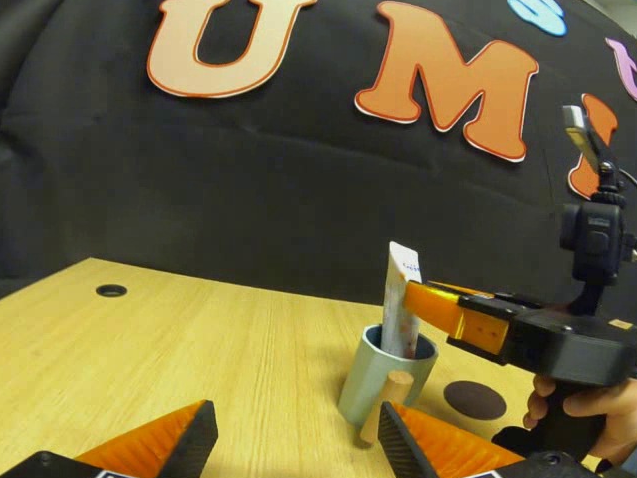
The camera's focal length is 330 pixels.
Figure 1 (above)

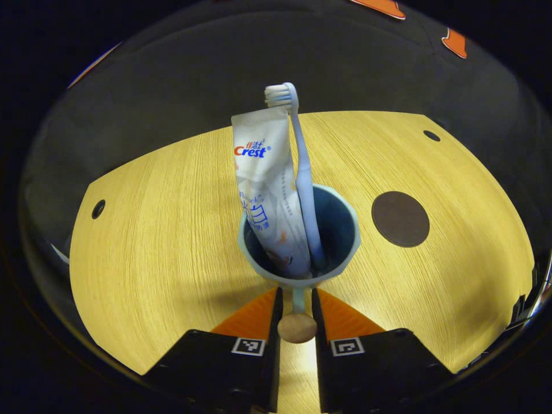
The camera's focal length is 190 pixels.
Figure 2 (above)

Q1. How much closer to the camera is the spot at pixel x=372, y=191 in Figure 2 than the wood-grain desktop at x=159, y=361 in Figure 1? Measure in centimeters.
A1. 7.1 centimeters

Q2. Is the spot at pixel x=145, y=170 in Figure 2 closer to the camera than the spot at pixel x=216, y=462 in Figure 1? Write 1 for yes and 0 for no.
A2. 0

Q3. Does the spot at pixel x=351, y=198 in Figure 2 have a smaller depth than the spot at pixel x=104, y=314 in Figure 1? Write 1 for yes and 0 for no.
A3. 1

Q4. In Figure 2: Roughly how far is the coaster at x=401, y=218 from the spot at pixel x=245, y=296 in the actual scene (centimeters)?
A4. around 24.5 centimeters

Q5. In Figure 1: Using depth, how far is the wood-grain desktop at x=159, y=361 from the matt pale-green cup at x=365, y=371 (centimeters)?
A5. around 24.7 centimeters

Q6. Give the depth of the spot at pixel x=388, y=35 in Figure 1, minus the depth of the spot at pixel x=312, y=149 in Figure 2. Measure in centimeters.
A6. 17.6 centimeters

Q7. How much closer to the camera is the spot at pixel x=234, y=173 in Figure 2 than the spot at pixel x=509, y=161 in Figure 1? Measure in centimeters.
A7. 28.3 centimeters

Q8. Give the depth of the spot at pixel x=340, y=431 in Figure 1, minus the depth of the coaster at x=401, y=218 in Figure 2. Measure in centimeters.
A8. 5.0 centimeters

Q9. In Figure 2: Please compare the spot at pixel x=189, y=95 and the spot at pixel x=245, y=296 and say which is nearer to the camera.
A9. the spot at pixel x=245, y=296

